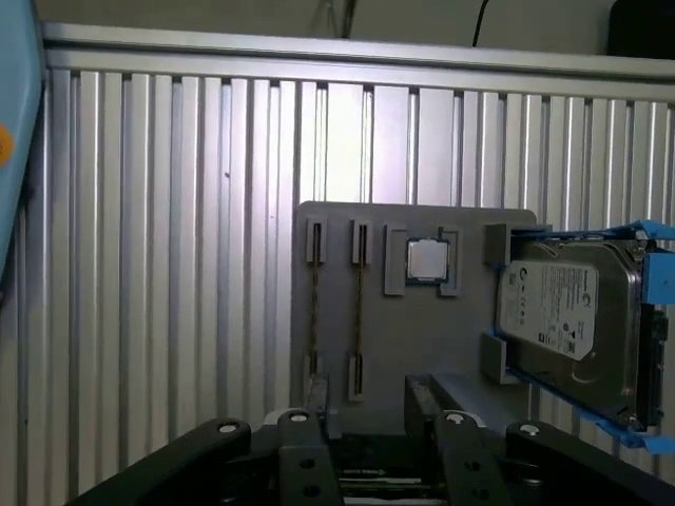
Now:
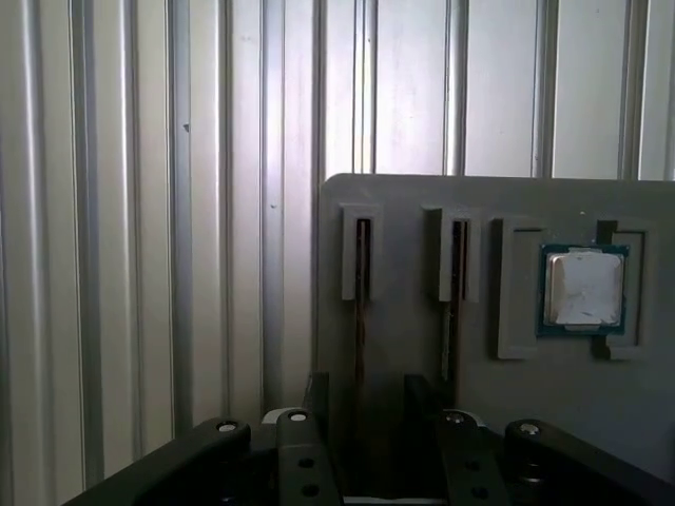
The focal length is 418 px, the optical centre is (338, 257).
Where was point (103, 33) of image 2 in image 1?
[186, 126]
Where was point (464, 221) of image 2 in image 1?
[364, 225]
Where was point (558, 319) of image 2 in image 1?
[414, 275]
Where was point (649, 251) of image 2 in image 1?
[459, 242]
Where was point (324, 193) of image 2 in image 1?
[298, 211]
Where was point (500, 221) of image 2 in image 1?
[386, 226]
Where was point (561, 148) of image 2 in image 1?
[421, 189]
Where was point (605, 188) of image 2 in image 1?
[441, 210]
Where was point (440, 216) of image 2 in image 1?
[354, 222]
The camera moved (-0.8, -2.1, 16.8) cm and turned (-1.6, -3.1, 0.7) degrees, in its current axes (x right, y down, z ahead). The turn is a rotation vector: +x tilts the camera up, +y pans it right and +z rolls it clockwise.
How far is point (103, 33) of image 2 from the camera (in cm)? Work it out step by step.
Same point in image 1: (186, 126)
Lens distortion: small
Without the rotation = (186, 126) rotated by (1.6, 3.1, -0.7) degrees = (208, 117)
Shift in x = 208 - 103 = 105 px
Pixels from centre = 208 - 338 = -130 px
Depth = (focal length * move right - pixels from centre * move ahead) / shift = (418 * (-0.8) - (-130) * 16.8) / 105 = (-334.4 - (-2184)) / 105 = 1849.6 / 105 = 17.6 cm
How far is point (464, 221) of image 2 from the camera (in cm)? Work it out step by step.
Same point in image 1: (364, 225)
Lens distortion: small
Without the rotation = (364, 225) rotated by (1.6, 3.1, -0.7) degrees = (386, 213)
Shift in x = 386 - 464 = -78 px
Pixels from centre = 386 - 338 = 48 px
Depth = (focal length * move right - pixels from centre * move ahead) / shift = (418 * (-0.8) - 48 * 16.8) / (-78) = (-334.4 - 806.4) / (-78) = -1140.8 / (-78) = 14.6 cm
